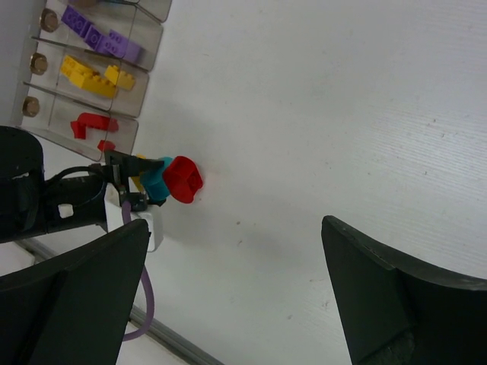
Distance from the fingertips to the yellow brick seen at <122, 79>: 38.9 cm.
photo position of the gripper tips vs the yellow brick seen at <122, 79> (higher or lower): Lower.
